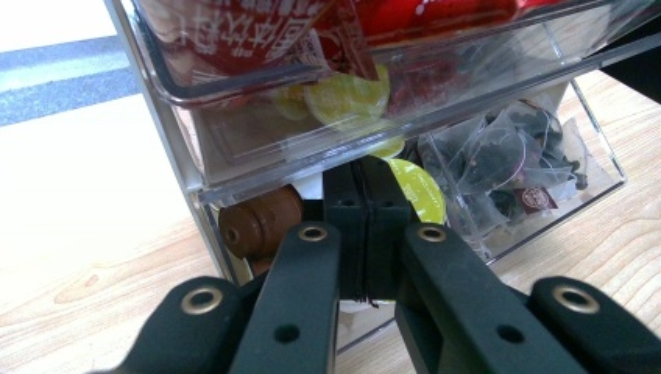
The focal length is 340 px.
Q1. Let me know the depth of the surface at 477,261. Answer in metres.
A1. Approximately 0.070 m

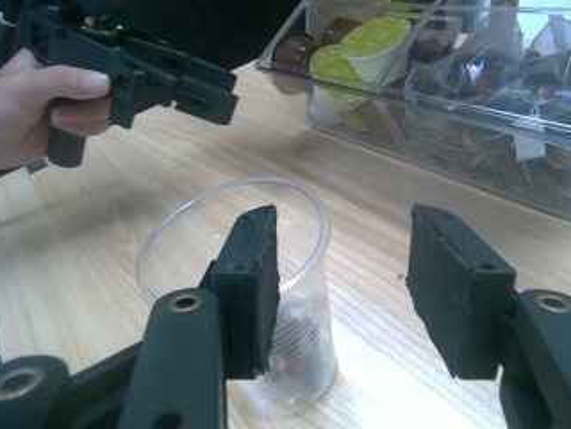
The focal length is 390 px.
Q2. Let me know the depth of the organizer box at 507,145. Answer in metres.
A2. Approximately 0.204 m

